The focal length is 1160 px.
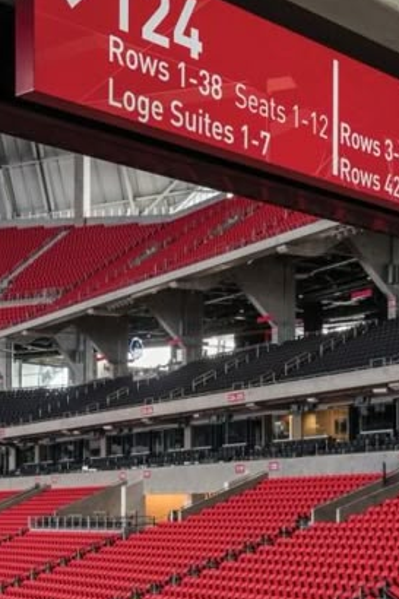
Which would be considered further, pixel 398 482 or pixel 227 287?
pixel 227 287

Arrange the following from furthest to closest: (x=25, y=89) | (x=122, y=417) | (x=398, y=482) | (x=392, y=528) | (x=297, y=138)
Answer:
1. (x=122, y=417)
2. (x=398, y=482)
3. (x=392, y=528)
4. (x=297, y=138)
5. (x=25, y=89)

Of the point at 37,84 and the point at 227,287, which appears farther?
the point at 227,287

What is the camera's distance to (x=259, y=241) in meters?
32.3

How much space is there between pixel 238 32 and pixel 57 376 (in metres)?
58.8

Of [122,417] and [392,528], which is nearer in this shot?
[392,528]

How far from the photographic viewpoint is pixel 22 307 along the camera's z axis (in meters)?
46.2

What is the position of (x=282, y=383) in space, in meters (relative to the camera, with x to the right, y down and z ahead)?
(2.27, 2.29, 31.58)

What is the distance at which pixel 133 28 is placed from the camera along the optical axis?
350cm

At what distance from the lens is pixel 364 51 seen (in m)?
4.80

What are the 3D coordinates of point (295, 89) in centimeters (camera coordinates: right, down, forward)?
(33, -72, 402)

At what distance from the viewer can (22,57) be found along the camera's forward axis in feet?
10.5

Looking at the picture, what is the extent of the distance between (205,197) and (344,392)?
1822 cm

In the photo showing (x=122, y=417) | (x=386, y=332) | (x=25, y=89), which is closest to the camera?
(x=25, y=89)

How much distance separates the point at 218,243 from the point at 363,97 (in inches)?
1259

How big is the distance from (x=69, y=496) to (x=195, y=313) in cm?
843

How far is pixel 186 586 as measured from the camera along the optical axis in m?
20.5

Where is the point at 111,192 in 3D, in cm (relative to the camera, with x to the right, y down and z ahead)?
(-390, -478, 5240)

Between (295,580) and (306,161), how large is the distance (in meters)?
14.9

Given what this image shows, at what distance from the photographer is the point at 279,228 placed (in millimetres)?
31676

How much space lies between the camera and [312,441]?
3186 cm

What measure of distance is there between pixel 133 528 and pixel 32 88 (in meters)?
27.7

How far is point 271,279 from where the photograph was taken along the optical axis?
36.3m
